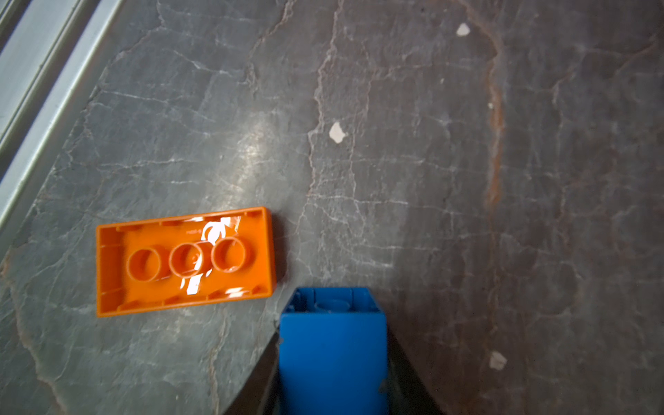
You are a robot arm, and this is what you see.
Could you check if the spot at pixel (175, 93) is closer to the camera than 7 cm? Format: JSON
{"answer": false}

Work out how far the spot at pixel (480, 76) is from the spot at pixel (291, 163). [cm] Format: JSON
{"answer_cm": 9.9}

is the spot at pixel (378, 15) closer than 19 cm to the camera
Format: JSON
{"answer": true}

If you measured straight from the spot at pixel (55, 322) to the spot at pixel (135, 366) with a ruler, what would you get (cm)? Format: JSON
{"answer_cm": 3.8}

